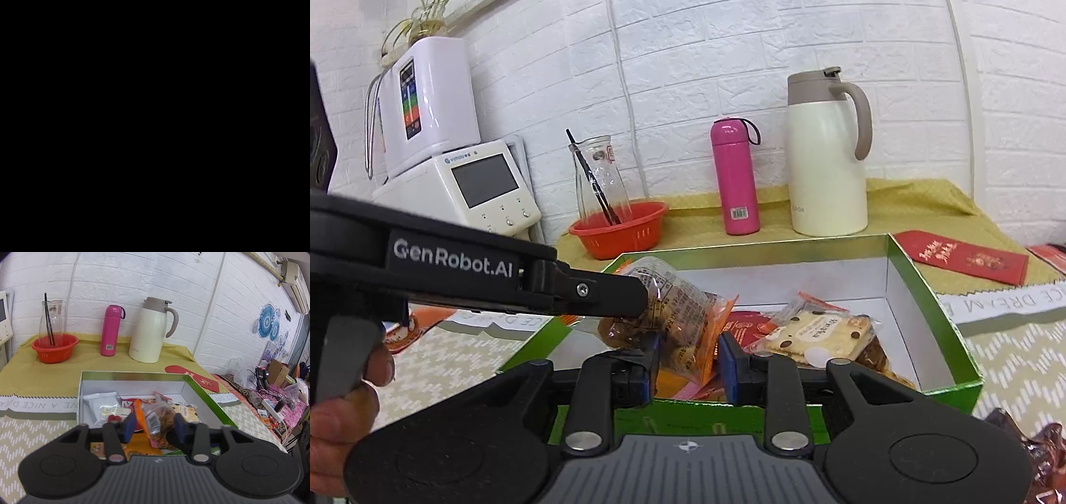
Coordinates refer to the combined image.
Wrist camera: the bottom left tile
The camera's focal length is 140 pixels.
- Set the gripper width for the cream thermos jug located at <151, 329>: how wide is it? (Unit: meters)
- 0.139 m.
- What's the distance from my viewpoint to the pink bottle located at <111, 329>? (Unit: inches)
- 19.4 in.
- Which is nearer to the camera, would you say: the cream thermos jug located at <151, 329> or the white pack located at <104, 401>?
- The white pack.
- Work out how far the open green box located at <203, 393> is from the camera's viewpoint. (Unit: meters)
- 0.343 m.
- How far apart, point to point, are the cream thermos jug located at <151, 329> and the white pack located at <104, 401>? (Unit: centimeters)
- 34.4 cm.
